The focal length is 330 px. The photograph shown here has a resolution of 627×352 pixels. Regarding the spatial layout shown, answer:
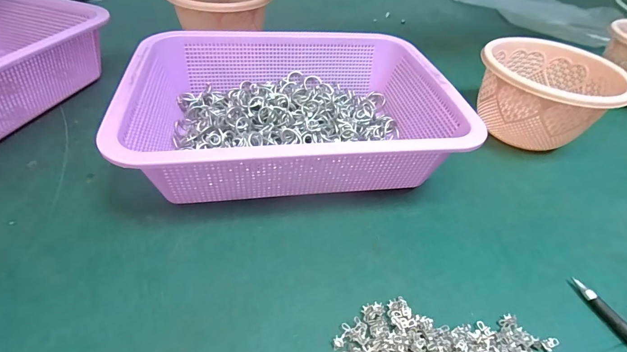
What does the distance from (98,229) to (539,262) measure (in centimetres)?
36.8

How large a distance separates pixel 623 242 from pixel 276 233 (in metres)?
0.31

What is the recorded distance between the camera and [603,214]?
33.2cm

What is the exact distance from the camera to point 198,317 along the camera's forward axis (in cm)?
22.8

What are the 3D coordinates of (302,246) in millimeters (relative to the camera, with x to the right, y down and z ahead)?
(-9, 59, 276)

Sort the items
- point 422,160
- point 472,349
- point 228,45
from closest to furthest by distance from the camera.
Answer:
point 472,349
point 422,160
point 228,45

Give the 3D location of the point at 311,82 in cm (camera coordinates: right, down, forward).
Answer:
(-0.3, -11.5, 41.2)

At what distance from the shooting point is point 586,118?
34.3 centimetres

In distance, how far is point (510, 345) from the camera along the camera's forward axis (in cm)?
22.5

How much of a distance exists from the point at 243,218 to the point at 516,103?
305 mm

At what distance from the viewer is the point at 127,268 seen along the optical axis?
0.25 m

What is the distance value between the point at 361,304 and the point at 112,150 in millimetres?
206

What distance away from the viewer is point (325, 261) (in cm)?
26.9

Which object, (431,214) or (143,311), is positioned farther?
(431,214)

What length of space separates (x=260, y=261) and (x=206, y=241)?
5.0 centimetres

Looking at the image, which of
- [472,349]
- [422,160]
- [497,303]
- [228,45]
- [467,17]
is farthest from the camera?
[467,17]

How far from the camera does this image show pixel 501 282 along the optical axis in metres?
0.27

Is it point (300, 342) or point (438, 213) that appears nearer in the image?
point (300, 342)

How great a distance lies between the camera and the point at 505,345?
22.4cm

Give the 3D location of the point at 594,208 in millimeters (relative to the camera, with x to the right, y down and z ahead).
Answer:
(278, 33, 336)

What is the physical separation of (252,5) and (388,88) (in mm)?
222

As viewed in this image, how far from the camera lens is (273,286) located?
0.817 ft

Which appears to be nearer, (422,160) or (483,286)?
(483,286)
